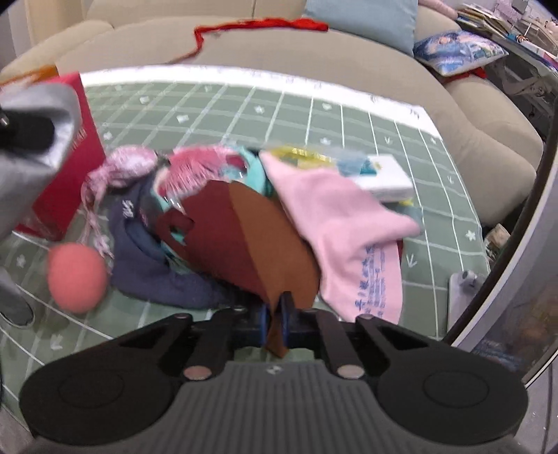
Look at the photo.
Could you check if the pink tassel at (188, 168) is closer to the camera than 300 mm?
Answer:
yes
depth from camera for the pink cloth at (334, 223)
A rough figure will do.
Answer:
Approximately 194 mm.
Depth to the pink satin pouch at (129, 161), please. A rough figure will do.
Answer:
I'd say 202 mm.
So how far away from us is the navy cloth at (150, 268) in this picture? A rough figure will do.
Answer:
About 163 mm from the camera.
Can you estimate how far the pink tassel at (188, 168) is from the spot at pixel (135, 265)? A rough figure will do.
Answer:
Just about 93 mm.
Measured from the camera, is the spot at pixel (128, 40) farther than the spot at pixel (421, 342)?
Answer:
yes
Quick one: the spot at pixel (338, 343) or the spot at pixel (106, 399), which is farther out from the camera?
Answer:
The spot at pixel (338, 343) sits farther back.
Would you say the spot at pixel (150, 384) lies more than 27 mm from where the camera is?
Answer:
yes
